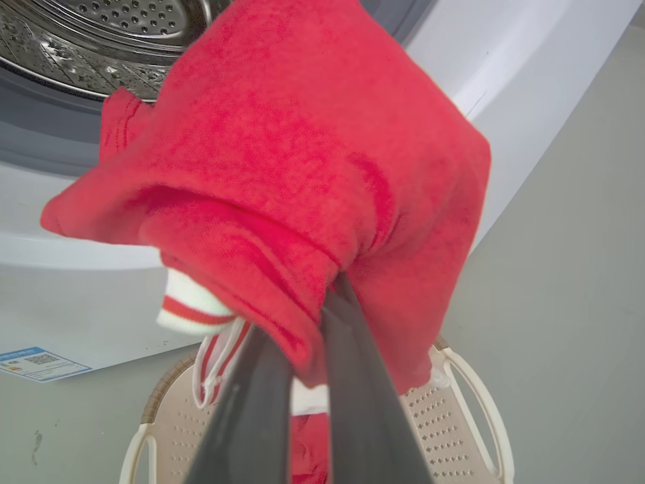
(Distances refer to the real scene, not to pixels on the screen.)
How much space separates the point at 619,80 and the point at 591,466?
97.0 cm

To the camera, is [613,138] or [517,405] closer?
[517,405]

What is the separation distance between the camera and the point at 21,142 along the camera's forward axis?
18.2cm

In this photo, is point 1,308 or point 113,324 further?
point 113,324

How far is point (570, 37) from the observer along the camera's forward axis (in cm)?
20.2

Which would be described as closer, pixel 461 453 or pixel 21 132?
pixel 21 132

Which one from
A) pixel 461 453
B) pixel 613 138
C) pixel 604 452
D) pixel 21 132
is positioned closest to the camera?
pixel 21 132

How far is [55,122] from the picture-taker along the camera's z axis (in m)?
0.202

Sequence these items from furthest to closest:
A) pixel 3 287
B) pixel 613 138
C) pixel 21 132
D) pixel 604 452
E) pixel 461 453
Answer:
pixel 613 138, pixel 604 452, pixel 461 453, pixel 3 287, pixel 21 132

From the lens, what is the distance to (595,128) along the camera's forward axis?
0.745 metres

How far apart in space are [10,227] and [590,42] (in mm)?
420

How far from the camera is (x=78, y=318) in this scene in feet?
1.029

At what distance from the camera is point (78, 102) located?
0.781 feet

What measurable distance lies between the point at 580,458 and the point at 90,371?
2.133ft

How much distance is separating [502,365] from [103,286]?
1.631 feet

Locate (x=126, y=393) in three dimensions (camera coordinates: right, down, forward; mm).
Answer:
(-264, 205, 442)

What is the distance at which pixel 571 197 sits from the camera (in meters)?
0.632

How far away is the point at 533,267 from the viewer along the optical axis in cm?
55.0

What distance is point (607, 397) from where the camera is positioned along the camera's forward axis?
43.6 centimetres

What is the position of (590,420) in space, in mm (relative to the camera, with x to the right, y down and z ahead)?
(349, 233, 423)

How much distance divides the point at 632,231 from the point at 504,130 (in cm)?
53.1

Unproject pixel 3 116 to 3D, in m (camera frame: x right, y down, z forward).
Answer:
(-0.181, -0.071, 0.175)

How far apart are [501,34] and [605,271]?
520 mm
